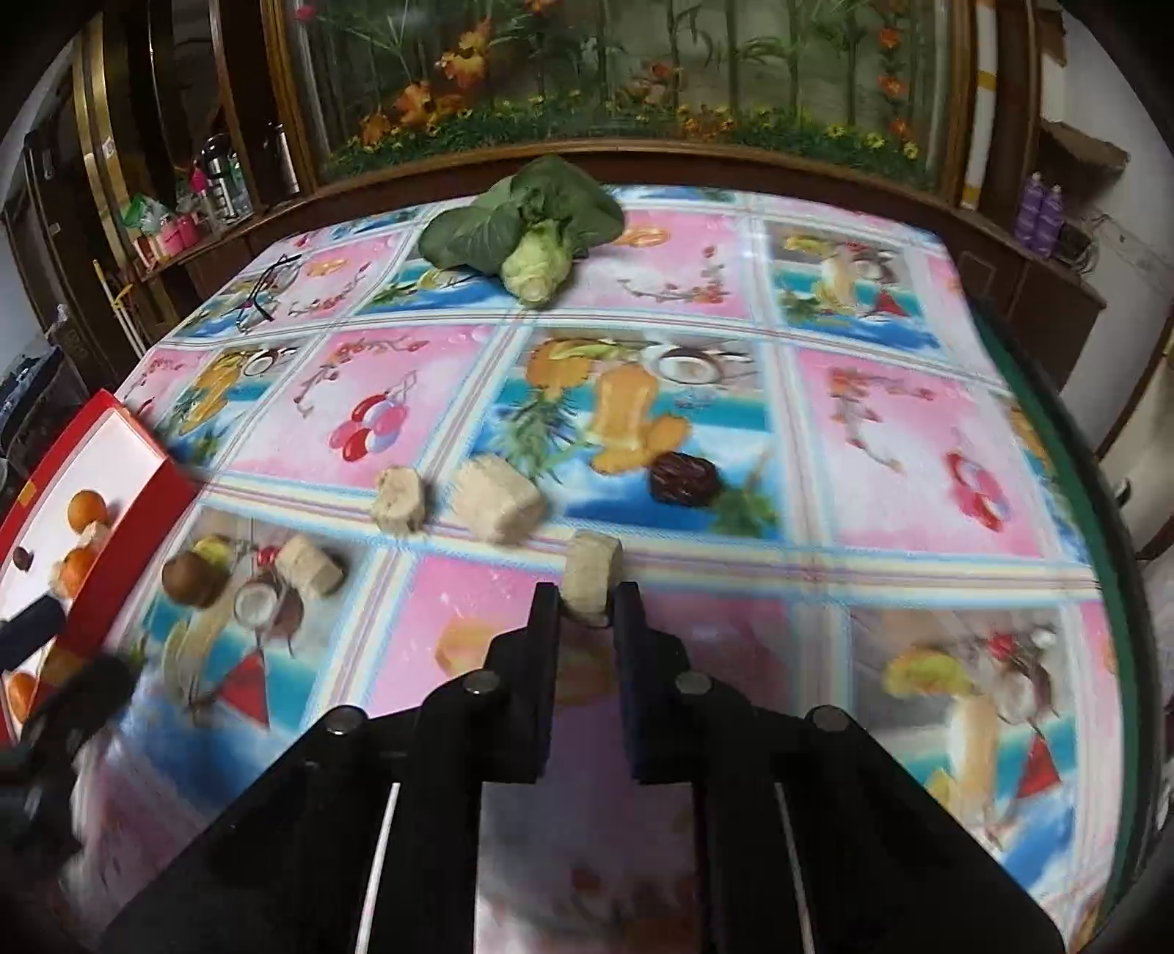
(1) narrower than 0.6 inches, the pale beige chunk @ (499, 505)? True or false?
Solution: False.
(2) How far is the pink picture-printed desk cloth @ (886, 558) from me, looking through this camera? A rough figure will do. Answer in a sentence.
Solution: The pink picture-printed desk cloth @ (886, 558) is at a depth of 5 inches.
(3) What is the distance between the pale beige chunk @ (499, 505) and the pink picture-printed desk cloth @ (886, 558), measured point to point? A rough figure will do. Answer in a sentence.
Solution: The pale beige chunk @ (499, 505) and the pink picture-printed desk cloth @ (886, 558) sit about 5 inches from each other.
